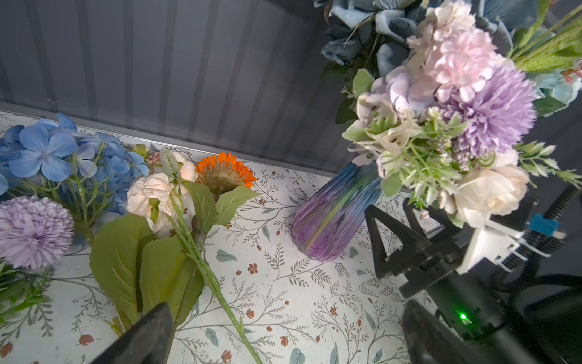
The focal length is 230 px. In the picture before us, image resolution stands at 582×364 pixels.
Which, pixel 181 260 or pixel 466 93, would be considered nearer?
pixel 466 93

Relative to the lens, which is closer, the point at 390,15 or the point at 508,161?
the point at 508,161

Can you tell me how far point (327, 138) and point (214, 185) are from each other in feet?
1.05

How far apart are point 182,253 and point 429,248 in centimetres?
29.1

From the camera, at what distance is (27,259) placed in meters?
0.20

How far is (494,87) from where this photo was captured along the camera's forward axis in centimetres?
16.7

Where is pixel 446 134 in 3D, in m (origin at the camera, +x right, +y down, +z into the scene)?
(0.117, -0.033, 0.178)

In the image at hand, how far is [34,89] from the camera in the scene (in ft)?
1.24

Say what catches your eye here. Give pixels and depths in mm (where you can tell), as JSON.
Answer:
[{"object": "loose flowers", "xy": [154, 196], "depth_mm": 298}, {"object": "blue-and-purple glass vase", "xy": [334, 218]}, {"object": "leaves", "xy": [115, 261], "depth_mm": 243}]

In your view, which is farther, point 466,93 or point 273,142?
point 273,142

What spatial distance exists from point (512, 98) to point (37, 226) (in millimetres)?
380

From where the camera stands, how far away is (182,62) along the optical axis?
399 millimetres

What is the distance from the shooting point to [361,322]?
379mm

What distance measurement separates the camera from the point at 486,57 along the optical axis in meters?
0.16

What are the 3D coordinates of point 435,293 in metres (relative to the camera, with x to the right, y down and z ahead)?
(0.160, 0.115, 0.262)

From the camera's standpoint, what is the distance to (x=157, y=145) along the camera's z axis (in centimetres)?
43.5

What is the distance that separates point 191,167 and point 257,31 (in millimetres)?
239

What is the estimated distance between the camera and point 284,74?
0.45m
